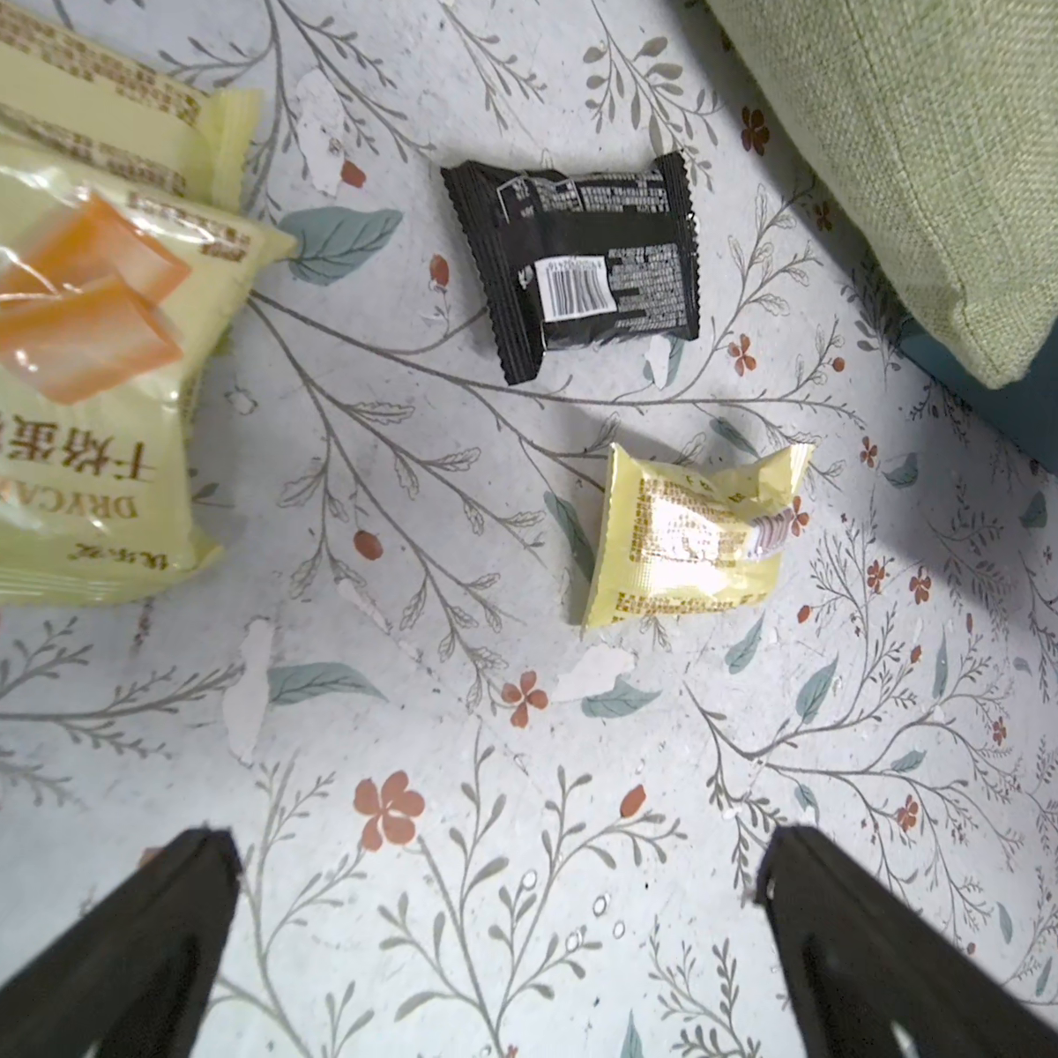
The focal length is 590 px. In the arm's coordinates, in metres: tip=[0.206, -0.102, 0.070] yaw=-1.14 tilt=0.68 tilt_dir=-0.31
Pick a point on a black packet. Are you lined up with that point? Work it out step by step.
Black packet: pixel (583, 248)
Where the gripper would land if lowered straight down: (397, 739)
Error right in the picture ≈ 0.045 m
Error up in the picture ≈ 0.120 m
Picture right, in the arm's axes = (cos(yaw), sin(yaw)) = (cos(-1.14), sin(-1.14)) = (0.418, -0.909)
Picture up, in the arm's axes = (-sin(yaw), cos(yaw)) = (0.909, 0.418)
Move = error right · picture right + error up · picture up = 0.045 · (0.418, -0.909) + 0.120 · (0.909, 0.418) = (0.128, 0.009) m
Goal = tip + move = (0.206, -0.102) + (0.128, 0.009) = (0.334, -0.093) m
Distance to move = √(0.128² + 0.009²) = 0.128 m
Lined up (within 0.02 m)? 0.128 ≥ 0.02, so no
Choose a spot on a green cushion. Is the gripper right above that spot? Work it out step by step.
Green cushion: pixel (958, 112)
Where the gripper would land if lowered straight down: (397, 739)
Error right in the picture ≈ 0.126 m
Error up in the picture ≈ 0.149 m
Picture right, in the arm's axes = (cos(yaw), sin(yaw)) = (cos(-1.14), sin(-1.14)) = (0.418, -0.909)
Picture up, in the arm's axes = (-sin(yaw), cos(yaw)) = (0.909, 0.418)
Move = error right · picture right + error up · picture up = 0.126 · (0.418, -0.909) + 0.149 · (0.909, 0.418) = (0.188, -0.052) m
Goal = tip + move = (0.206, -0.102) + (0.188, -0.052) = (0.394, -0.154) m
Distance to move = √(0.188² + (-0.052)²) = 0.195 m
Lined up (within 0.02 m)? 0.195 ≥ 0.02, so no
